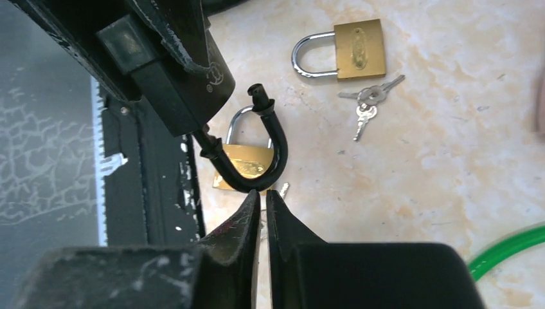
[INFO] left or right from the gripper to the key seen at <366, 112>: Right.
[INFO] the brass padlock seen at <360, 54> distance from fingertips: 22.0 centimetres.
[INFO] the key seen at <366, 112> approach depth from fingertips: 14.7 centimetres.
